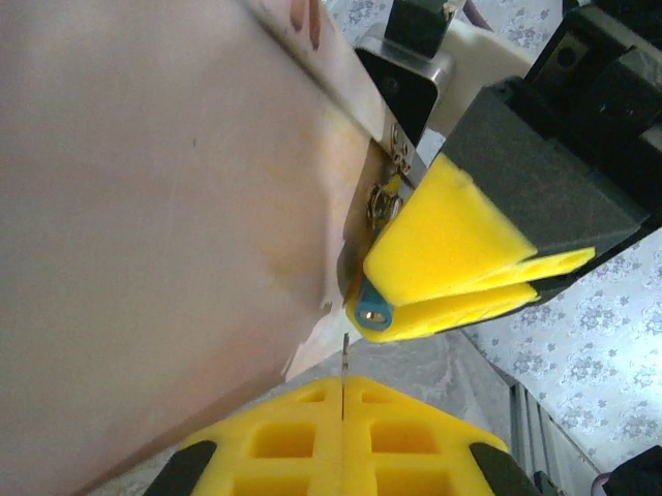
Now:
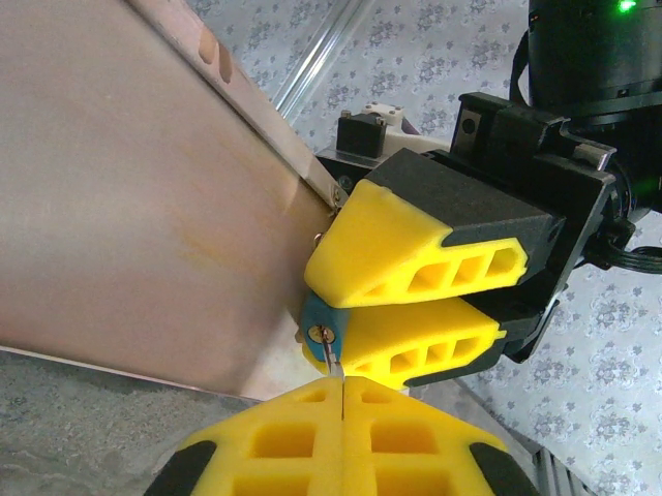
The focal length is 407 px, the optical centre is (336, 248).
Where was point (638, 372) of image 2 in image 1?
[621, 321]
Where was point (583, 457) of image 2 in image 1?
[554, 393]
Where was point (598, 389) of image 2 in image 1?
[580, 333]
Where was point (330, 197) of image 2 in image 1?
moved
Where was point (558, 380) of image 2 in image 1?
[543, 323]
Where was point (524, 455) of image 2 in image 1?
[503, 385]
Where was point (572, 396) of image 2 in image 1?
[554, 338]
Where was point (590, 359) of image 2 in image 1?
[577, 305]
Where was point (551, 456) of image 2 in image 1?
[525, 391]
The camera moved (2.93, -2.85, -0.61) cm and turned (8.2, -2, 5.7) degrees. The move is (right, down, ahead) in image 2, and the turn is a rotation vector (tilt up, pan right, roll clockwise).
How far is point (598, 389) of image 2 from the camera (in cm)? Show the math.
Match in image 1: (580, 333)
Lens distortion: small
Corrected for the turn = (580, 333) rotated by (-8.2, 2, -5.7) degrees = (620, 371)
Shift in x = 620 - 598 = 22 px
Pixels from centre = 620 - 336 = 284 px
Depth = (focal length · move right - pixels from centre · move ahead) / shift = (407 · 2.93 - 284 · (-0.61)) / 22 = (1192.51 - (-173.24)) / 22 = 1365.75 / 22 = 62.1 cm
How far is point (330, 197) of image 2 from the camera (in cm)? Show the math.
Match in image 1: it moved, so can't triangulate
Estimated depth ≈ 15.2 cm
